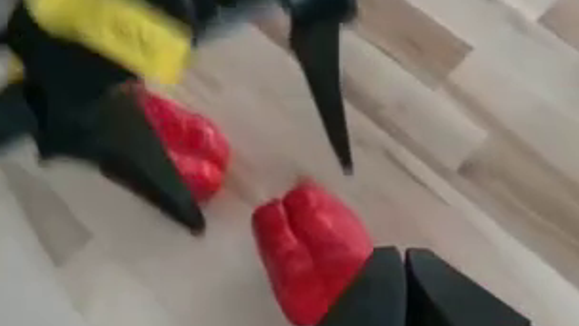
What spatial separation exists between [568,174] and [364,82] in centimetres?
14.8

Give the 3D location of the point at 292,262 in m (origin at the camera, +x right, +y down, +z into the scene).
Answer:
(0.003, 0.052, 0.327)

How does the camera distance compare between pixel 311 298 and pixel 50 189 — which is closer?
pixel 311 298

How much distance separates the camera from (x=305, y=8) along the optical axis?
0.234 metres

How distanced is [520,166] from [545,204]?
0.095 ft

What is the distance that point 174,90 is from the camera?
45.5 centimetres

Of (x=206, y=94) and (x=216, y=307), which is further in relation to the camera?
(x=206, y=94)

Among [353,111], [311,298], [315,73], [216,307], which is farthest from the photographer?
[353,111]

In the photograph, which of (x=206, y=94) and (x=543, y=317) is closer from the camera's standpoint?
(x=543, y=317)

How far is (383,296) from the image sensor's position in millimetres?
83

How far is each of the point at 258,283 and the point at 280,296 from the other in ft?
0.186

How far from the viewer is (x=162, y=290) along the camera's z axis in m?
0.400

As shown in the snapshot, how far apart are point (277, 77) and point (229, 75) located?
3.5 centimetres

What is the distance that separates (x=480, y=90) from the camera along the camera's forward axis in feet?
1.338

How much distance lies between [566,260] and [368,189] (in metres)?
0.129

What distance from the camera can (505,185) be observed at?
38.0cm

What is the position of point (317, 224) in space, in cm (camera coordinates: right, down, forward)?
(1.6, 3.3, 33.0)

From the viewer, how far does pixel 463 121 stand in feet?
1.319

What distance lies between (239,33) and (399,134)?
0.476 ft

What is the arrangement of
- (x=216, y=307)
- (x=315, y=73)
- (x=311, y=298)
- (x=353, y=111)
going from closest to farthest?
(x=315, y=73) → (x=311, y=298) → (x=216, y=307) → (x=353, y=111)

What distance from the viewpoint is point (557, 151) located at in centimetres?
38.1

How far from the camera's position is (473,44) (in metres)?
0.422

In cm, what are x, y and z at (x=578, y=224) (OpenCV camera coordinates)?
(17.7, 3.7, 36.2)
